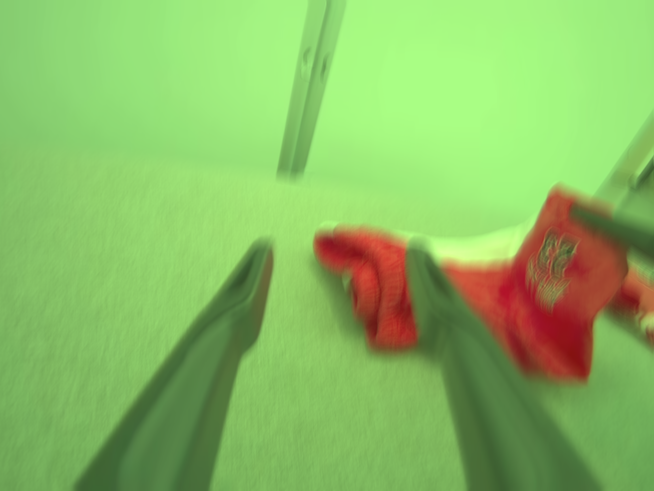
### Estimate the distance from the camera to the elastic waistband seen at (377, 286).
0.236 m

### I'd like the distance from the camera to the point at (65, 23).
0.535 m

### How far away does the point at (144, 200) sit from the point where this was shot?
0.322 m

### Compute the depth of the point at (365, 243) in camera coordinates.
0.254 m

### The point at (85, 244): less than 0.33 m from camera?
yes

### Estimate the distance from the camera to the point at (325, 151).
0.791 m

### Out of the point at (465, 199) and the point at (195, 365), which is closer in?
the point at (195, 365)

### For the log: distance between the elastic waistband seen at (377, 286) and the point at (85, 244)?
0.226 m

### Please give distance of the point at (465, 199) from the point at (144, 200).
0.870 m

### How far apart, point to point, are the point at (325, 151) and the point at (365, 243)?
0.583 m

